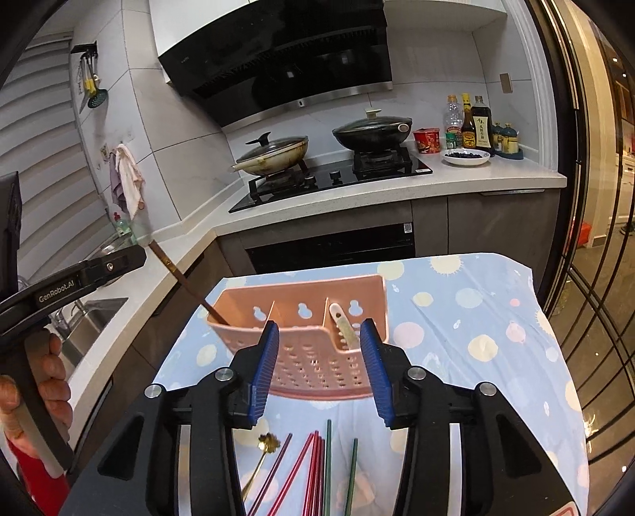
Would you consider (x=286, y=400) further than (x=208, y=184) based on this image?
No

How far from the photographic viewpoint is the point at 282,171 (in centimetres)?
101.0

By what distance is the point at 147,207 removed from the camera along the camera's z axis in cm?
81.2

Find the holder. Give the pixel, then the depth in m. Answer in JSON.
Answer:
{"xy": [310, 357], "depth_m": 0.230}

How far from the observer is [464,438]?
0.191ft

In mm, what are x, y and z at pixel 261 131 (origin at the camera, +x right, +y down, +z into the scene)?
(-304, -711, 1130)

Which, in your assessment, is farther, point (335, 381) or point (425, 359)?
point (425, 359)

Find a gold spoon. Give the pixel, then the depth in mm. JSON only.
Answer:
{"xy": [266, 448], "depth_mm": 234}

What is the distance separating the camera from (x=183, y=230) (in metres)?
0.843

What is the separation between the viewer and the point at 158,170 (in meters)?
0.716

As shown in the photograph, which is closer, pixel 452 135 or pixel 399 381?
pixel 399 381

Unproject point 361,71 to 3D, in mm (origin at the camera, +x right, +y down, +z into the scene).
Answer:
(184, -852, 810)

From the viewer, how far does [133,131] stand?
621 millimetres

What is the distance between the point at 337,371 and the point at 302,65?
1121 mm

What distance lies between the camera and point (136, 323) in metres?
0.465

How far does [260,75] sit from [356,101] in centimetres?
47.2

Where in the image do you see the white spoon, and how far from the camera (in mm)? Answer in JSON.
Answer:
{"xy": [344, 324], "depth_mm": 266}

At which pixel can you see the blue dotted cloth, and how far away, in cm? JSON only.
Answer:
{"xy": [476, 318], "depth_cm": 31.3}

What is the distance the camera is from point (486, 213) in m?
0.653

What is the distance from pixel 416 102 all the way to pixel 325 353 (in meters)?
1.230

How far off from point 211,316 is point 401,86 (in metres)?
1.244
